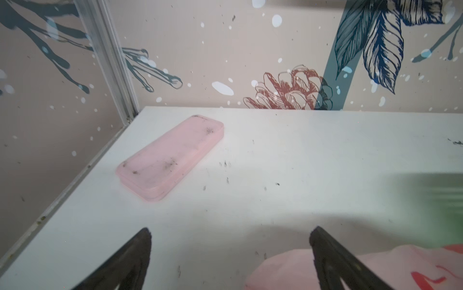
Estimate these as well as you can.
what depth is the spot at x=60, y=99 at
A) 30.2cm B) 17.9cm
A
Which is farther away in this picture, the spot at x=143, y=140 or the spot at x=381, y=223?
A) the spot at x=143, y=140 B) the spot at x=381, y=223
A
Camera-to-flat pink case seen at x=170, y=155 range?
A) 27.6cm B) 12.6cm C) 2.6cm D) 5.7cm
A
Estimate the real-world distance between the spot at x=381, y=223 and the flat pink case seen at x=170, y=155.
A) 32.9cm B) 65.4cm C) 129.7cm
A
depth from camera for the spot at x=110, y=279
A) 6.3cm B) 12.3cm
A
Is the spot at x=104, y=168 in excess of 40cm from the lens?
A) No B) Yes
A
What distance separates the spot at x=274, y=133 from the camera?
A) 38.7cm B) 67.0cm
A
